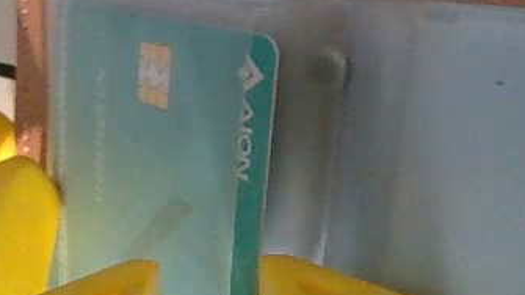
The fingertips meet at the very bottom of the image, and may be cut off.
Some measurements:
Gripper needs to go left or right to reach the card holder near (522,151)? right
For alignment with the teal card near (163,181), how should the TCP move sideways and vertically in the tool frame? left 0.7 cm / up 0.6 cm
The teal card near (163,181) — how far ahead of the fingertips along the approach axis? 1.8 cm
Depth of the card holder near (522,151) from the viewer? 7.5 cm
On the wrist camera, does the arm need to shift up or down to be pointed dead at the card holder near (522,151)? up
